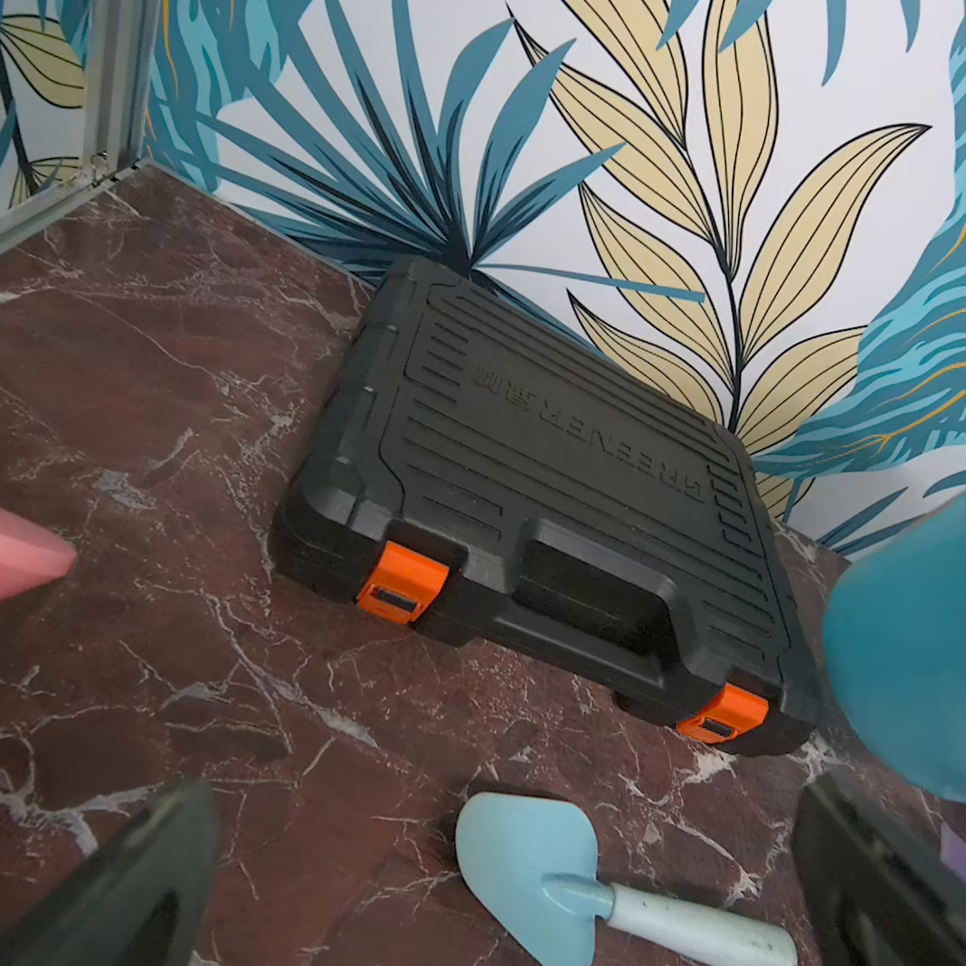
1. Which way is the black case at 491,449 from the fingertips, left or right, and how far?
Left by 0.8cm
2. How far in the gripper's pointing direction does the black case at 491,449 lie beyond the fingertips?
28.1cm
